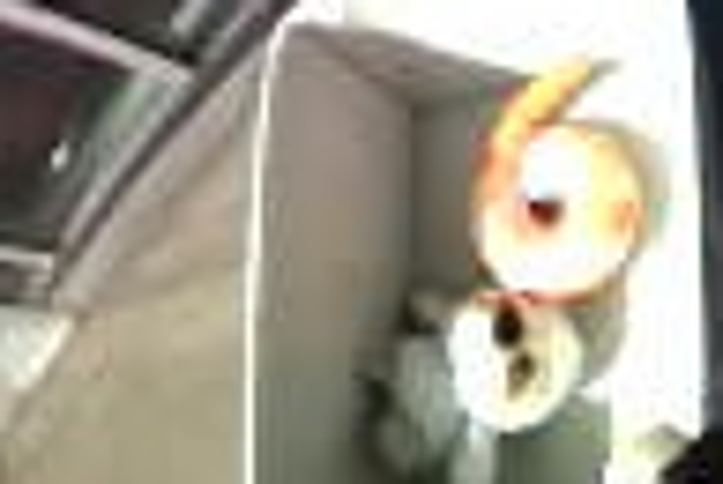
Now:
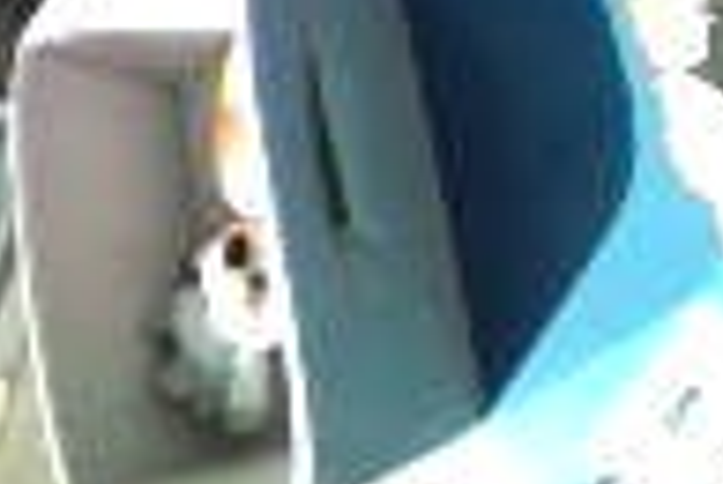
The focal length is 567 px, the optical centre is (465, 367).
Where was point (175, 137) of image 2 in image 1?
[410, 162]
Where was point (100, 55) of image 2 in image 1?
[368, 56]
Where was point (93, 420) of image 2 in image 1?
[290, 460]
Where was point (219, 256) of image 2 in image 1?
[485, 326]
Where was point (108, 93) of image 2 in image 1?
[359, 96]
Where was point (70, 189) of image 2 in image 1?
[311, 200]
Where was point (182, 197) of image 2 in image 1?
[410, 230]
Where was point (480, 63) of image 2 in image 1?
out of view
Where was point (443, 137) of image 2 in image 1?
out of view
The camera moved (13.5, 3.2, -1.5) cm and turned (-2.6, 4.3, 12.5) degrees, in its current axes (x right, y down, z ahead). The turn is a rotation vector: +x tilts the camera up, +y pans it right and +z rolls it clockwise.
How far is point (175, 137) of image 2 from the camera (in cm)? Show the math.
Same point in image 1: (410, 162)
Lens distortion: too large to triangulate
Depth ≈ 42.1 cm
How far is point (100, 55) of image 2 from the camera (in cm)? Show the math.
Same point in image 1: (368, 56)
Lens distortion: too large to triangulate
Depth ≈ 34.4 cm
